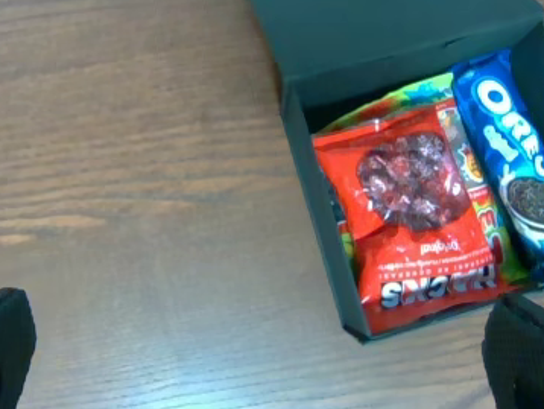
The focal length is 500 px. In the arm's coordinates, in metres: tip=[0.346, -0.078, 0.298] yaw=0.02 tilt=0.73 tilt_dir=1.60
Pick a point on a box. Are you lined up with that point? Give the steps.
Box: pixel (383, 2)
Going straight down, the gripper lands at: (253, 290)
Offset right in the picture ~ 0.100 m
Offset up in the picture ~ 0.220 m
Picture right, in the arm's axes = (cos(yaw), sin(yaw)) = (cos(0.02), sin(0.02)) = (1.000, 0.020)
Picture up, in the arm's axes = (-sin(yaw), cos(yaw)) = (-0.020, 1.000)
Move = offset right * picture right + offset up * picture up = 0.100 * (1.000, 0.020) + 0.220 * (-0.020, 1.000) = (0.096, 0.222) m
Goal = tip + move = (0.346, -0.078) + (0.096, 0.222) = (0.442, 0.144) m
Distance to move = sqrt(0.096**2 + 0.222**2) = 0.242 m
Lined up (within 0.02 m)? 0.242 >= 0.02, so no
